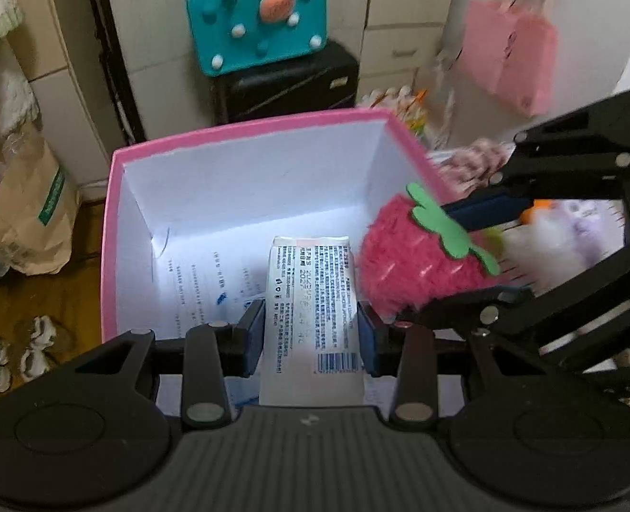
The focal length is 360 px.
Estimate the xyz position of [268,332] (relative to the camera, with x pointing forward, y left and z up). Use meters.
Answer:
(0.151, 0.020, -0.033)

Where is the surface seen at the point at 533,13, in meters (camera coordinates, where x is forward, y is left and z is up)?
(0.640, -0.587, 0.620)

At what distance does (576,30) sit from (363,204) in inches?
32.21

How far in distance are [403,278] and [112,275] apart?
14.3 cm

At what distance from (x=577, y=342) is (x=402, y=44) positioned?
3.928 ft

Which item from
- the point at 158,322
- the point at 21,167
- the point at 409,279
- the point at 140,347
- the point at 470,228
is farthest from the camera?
the point at 21,167

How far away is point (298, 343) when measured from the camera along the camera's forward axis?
0.149 metres

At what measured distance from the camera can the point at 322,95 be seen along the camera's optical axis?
791mm

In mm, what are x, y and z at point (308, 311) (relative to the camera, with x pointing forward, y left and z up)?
(156, 3, -24)

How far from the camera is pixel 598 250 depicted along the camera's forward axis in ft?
0.964

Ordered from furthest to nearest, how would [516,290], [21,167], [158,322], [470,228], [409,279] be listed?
[21,167] → [158,322] → [470,228] → [409,279] → [516,290]

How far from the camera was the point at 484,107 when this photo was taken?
3.245 feet

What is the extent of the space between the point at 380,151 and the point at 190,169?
0.146 m

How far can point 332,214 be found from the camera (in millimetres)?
321

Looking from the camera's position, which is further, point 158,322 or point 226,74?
point 226,74

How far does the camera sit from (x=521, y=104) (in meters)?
0.775

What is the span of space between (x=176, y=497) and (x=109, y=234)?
0.170 metres

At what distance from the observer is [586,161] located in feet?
0.353

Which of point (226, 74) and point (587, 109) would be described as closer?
point (587, 109)

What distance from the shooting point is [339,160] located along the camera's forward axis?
273mm

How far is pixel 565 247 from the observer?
0.859 ft

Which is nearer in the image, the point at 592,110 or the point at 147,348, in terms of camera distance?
the point at 147,348

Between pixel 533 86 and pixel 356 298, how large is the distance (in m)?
0.894
